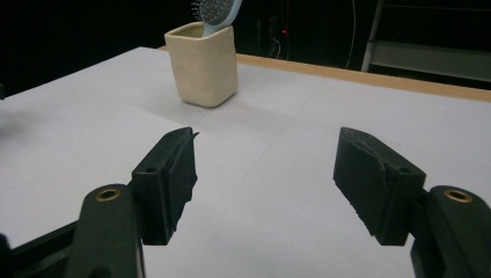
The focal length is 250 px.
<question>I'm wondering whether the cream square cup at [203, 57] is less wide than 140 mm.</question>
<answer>yes</answer>
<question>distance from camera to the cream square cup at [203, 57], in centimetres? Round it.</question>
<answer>Somewhere near 34 cm.</answer>
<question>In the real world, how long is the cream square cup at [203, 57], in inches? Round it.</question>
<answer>My estimate is 5 in.</answer>
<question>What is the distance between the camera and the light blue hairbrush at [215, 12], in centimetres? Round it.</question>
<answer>I'd estimate 36 cm.</answer>
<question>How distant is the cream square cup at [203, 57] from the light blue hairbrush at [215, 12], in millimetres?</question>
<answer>Roughly 77 mm in a straight line.</answer>
